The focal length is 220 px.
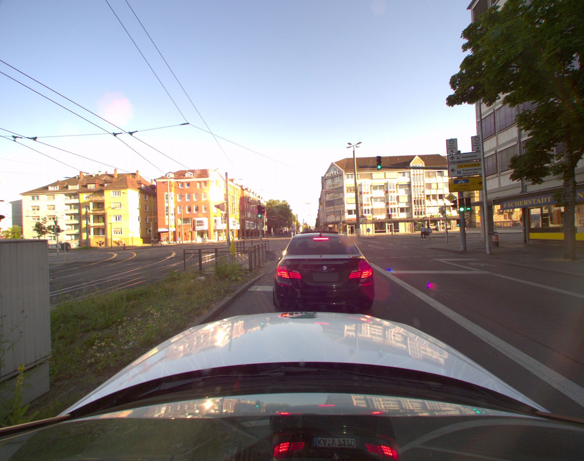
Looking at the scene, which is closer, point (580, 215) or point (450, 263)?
point (450, 263)

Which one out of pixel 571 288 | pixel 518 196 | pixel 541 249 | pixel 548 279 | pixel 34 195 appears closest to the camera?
pixel 571 288

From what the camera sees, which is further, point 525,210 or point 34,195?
point 34,195

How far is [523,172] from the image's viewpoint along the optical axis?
10.4 meters

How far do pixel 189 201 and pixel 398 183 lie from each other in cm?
5475

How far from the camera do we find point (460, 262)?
924cm

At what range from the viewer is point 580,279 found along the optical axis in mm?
6013

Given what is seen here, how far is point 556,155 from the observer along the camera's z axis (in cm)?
846

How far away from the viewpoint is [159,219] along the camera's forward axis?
187 feet

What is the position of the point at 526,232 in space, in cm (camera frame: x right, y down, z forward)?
(1507, 22, 1430)

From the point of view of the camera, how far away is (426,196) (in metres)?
55.7

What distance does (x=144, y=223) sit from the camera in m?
62.4

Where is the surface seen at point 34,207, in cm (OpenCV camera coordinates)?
(-7126, -586, 5959)

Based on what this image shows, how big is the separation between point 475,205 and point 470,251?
23.9 ft

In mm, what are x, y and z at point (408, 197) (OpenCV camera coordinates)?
(28866, -8066, 56180)

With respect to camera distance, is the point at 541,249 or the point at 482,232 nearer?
the point at 541,249

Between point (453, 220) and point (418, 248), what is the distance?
51050 mm

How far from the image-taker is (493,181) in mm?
16753

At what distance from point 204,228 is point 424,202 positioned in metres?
57.7

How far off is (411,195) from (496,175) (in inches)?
1670

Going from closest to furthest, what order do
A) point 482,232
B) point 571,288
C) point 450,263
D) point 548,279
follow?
1. point 571,288
2. point 548,279
3. point 450,263
4. point 482,232

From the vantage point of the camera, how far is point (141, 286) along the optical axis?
6.14 meters

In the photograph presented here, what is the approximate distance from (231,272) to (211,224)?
54899 millimetres
